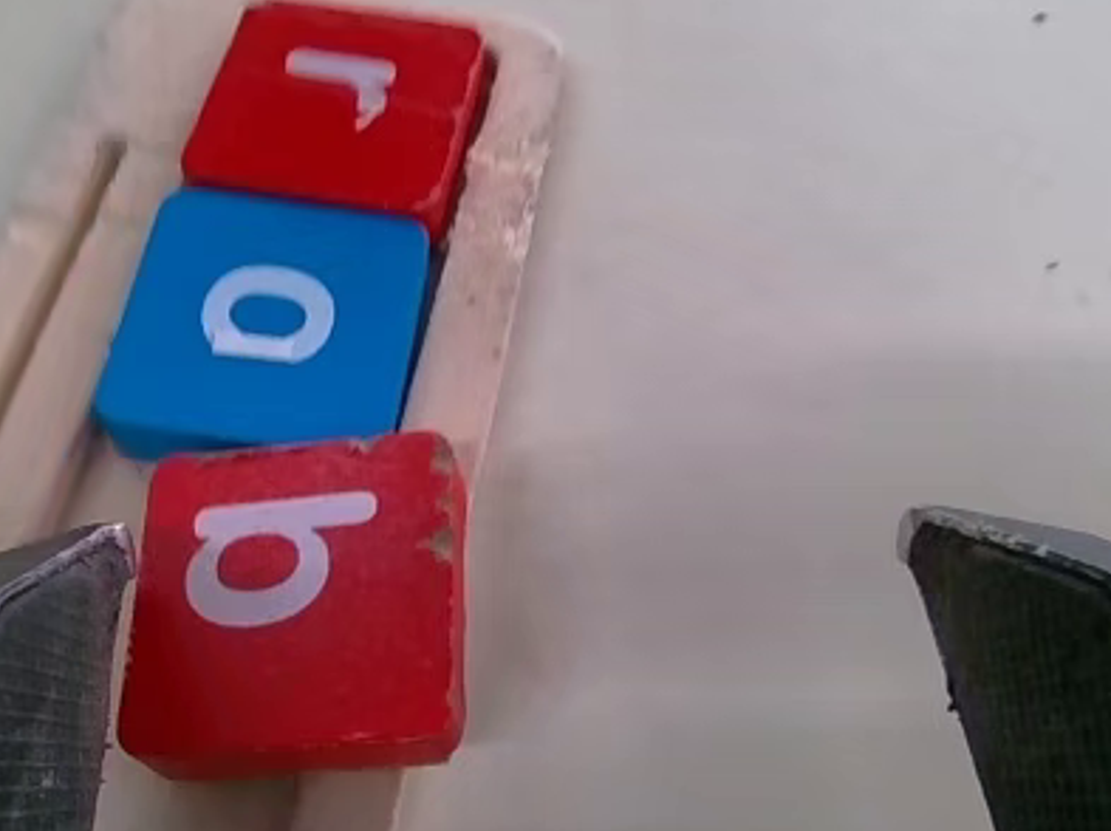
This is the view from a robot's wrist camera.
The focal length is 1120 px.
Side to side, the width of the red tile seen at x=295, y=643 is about 3.0cm.
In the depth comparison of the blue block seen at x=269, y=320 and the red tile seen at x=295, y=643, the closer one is the red tile.
